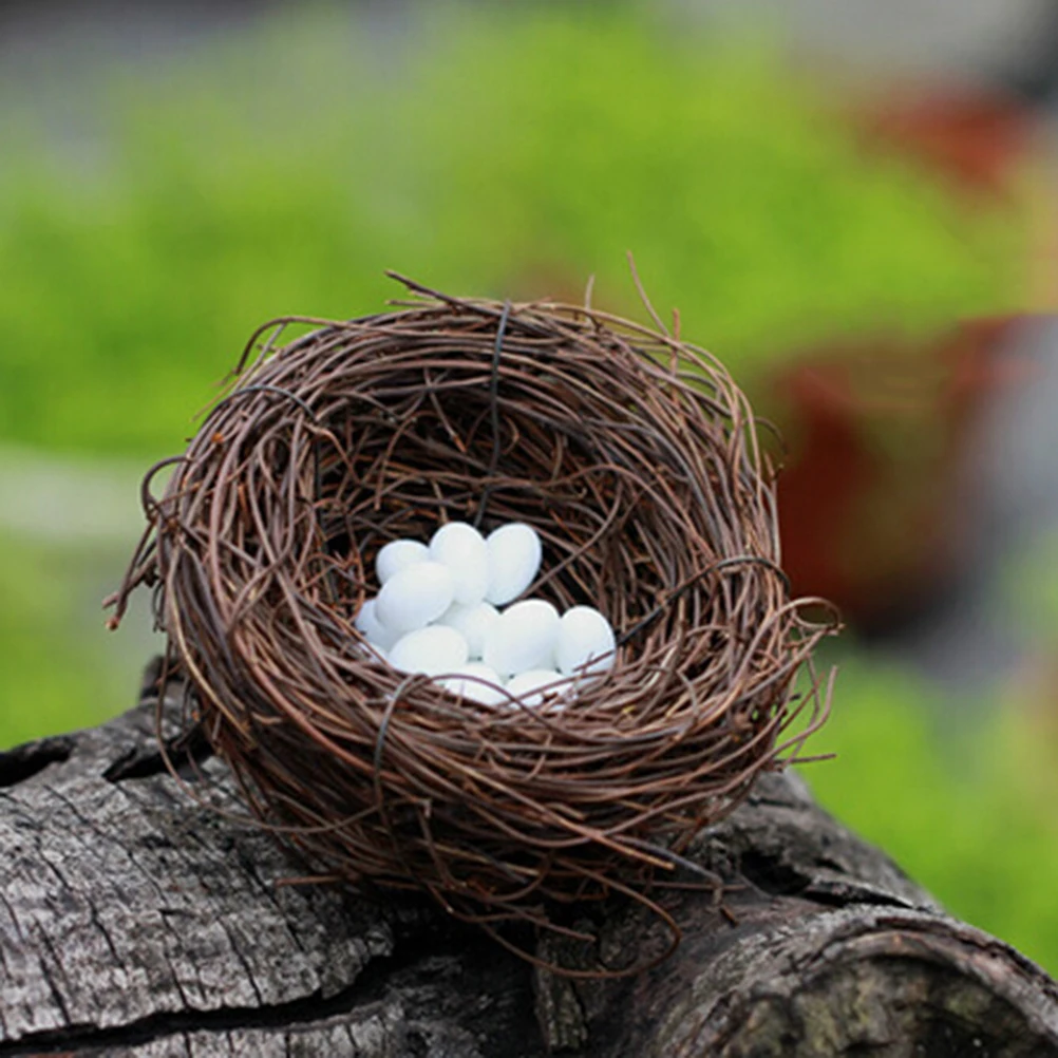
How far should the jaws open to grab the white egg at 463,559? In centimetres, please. 0.8
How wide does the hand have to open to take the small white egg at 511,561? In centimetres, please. 0.7
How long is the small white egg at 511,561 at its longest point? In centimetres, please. 1.2
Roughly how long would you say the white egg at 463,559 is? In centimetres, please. 1.2
